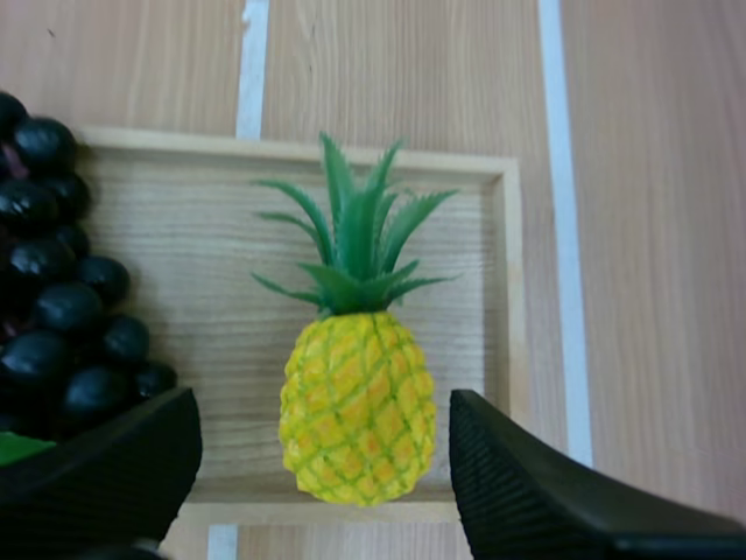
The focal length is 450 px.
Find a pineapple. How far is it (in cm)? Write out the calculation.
Position in the image: (359, 401)
Edge pixels: (341, 503), (357, 185)
Apparent size = sqrt((357 - 341)^2 + (503 - 185)^2) = 318 px
True size: about 10.8 cm
Depth = focal length * true size / apparent size = 450 * 10.8 / 318 = 15.3 cm
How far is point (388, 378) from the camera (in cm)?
14.8
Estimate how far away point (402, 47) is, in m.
0.242
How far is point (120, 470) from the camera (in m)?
0.081
